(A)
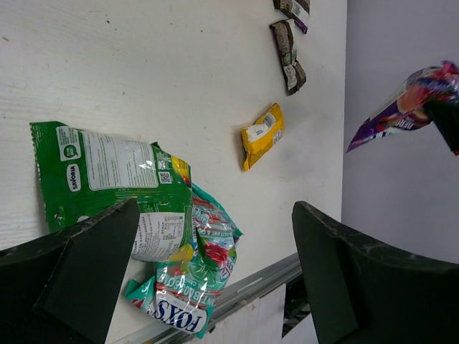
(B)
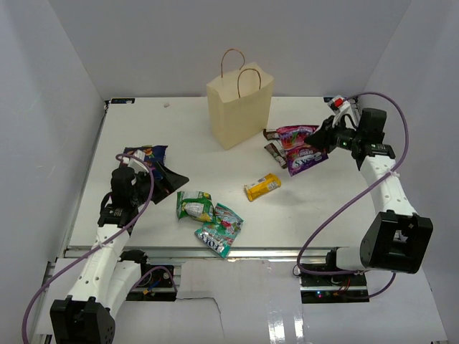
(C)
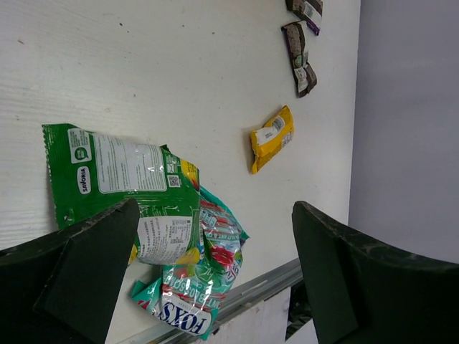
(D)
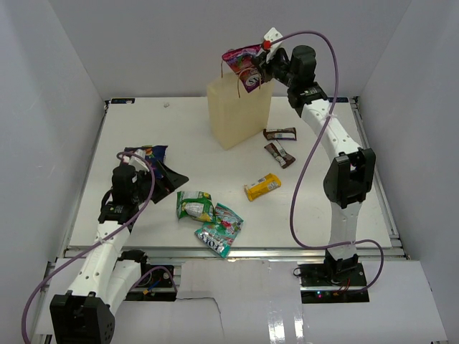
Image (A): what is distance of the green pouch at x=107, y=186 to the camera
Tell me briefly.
Somewhere near 22.1 cm.
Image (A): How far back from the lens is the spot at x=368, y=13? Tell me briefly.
Estimated at 77.5 cm.
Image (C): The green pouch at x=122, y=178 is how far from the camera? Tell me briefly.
It's about 22.7 cm away.
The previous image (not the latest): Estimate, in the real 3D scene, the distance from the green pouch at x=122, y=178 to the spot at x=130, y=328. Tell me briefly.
About 16.4 cm, straight-line.
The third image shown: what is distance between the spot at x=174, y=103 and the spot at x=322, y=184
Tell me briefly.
Roughly 43.1 cm in a straight line.
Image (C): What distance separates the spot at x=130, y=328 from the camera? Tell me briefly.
Roughly 28.4 cm.
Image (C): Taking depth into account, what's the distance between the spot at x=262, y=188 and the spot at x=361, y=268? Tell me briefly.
They're about 37.5 cm apart.
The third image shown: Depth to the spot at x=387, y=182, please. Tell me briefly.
Roughly 76.0 cm from the viewpoint.
